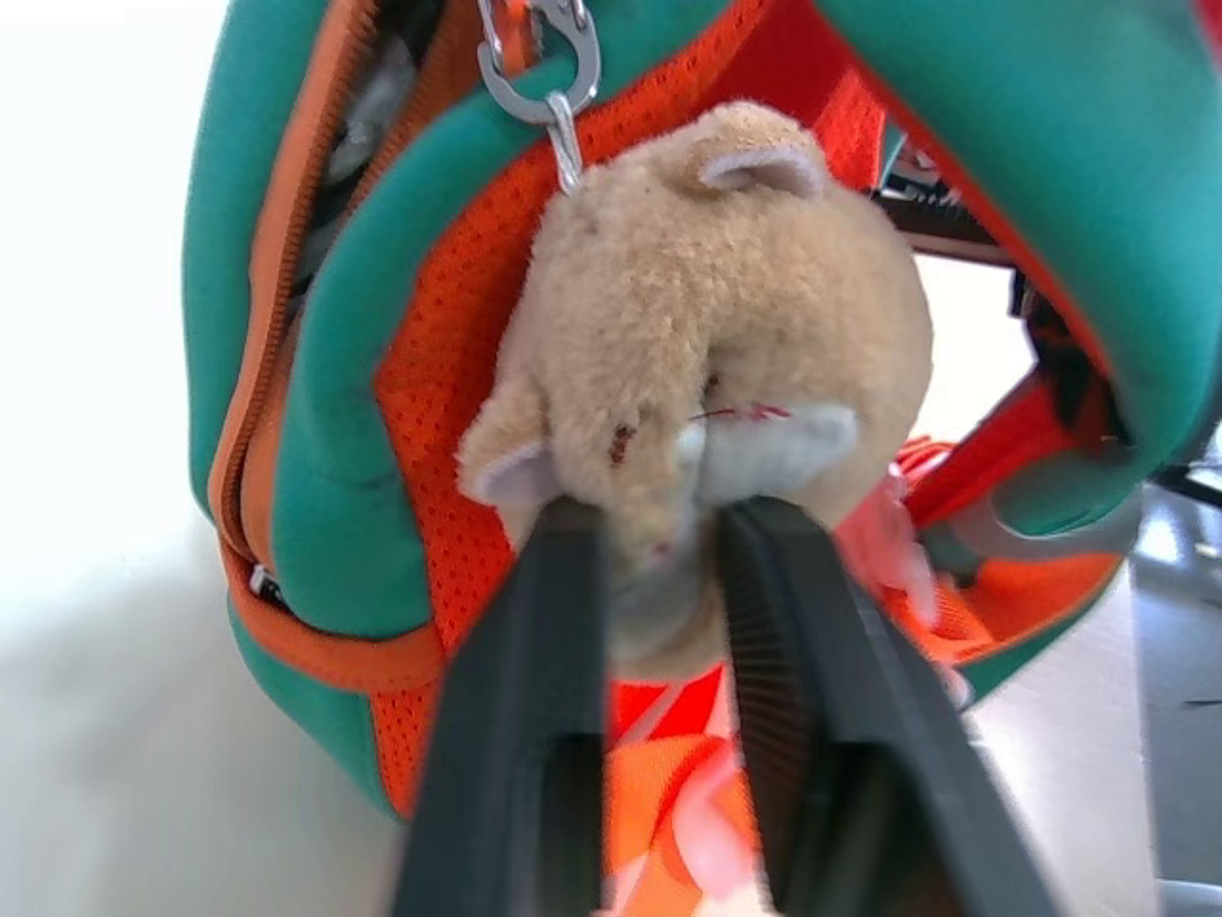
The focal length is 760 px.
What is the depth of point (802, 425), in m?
0.09
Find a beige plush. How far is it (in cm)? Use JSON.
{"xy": [718, 339], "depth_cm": 8.3}
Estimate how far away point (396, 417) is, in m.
0.11
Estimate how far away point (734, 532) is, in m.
0.09
